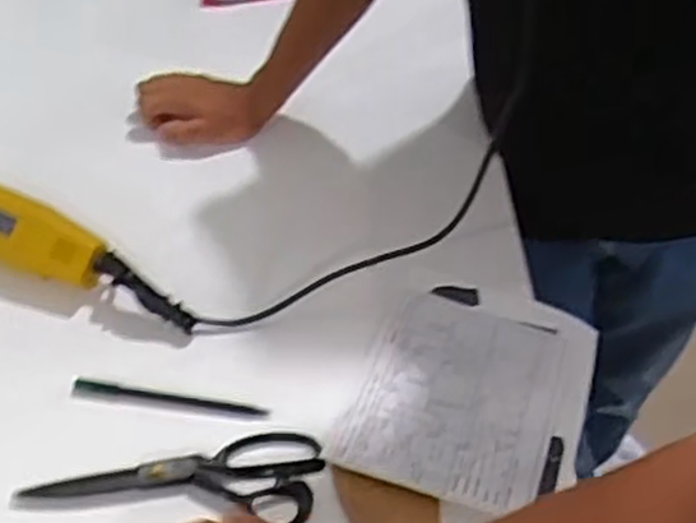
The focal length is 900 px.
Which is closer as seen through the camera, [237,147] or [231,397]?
[231,397]

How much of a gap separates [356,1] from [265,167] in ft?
0.629

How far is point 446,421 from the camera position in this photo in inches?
28.79

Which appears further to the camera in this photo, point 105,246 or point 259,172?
point 259,172

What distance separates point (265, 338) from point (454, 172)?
1.049ft

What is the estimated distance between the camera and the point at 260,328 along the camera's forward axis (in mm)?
791

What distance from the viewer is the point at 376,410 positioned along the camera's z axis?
2.413ft

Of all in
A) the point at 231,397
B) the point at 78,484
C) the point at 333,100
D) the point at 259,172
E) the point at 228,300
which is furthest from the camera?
the point at 333,100

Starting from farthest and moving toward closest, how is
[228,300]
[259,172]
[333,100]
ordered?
1. [333,100]
2. [259,172]
3. [228,300]

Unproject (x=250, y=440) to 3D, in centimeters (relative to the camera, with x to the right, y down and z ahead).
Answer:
(-7.6, 14.0, 70.0)

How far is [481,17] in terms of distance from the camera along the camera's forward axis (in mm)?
839

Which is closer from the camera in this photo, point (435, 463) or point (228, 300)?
point (435, 463)

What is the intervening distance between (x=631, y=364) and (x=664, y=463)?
78.3 centimetres

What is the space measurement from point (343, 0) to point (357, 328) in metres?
0.336

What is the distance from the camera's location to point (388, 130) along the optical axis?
1129 mm

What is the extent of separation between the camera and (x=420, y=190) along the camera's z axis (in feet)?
3.162

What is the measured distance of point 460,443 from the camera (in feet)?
2.348

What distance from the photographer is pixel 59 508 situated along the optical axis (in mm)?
648

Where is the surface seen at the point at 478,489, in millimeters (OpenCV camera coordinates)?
(99, 173, 686)

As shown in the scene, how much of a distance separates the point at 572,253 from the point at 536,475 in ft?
1.301

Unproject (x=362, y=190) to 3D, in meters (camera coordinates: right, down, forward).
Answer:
(0.015, -0.074, 0.944)

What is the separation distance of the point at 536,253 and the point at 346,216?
0.240m

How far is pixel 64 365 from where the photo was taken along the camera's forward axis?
73.1 cm
